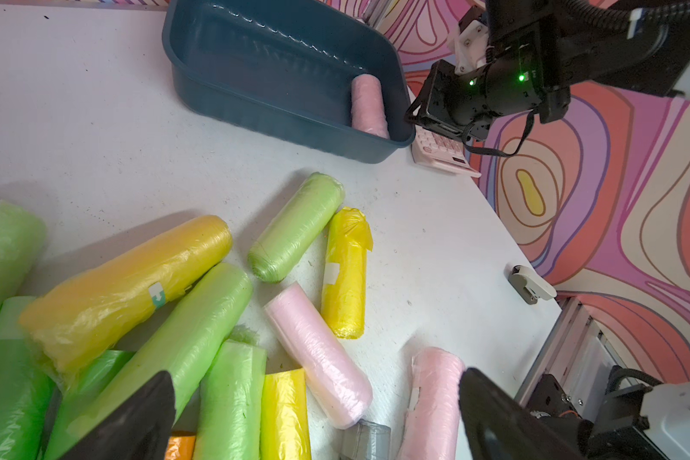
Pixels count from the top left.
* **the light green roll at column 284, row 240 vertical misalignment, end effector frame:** down: 6.4 centimeters
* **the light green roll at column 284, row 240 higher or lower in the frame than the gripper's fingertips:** higher
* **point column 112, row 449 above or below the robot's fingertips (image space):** below
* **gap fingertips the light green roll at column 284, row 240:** 21.4 centimeters
